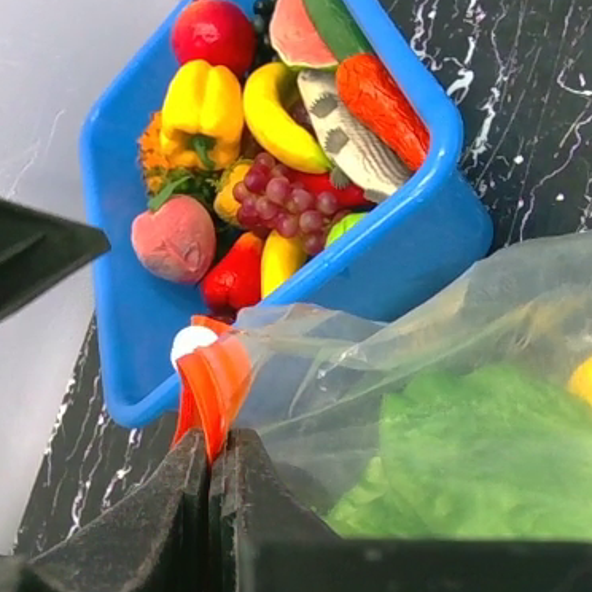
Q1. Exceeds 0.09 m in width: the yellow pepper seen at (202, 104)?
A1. No.

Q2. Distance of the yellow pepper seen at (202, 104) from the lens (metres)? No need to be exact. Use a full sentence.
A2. From the lens, the yellow pepper seen at (202, 104) is about 0.57 m away.

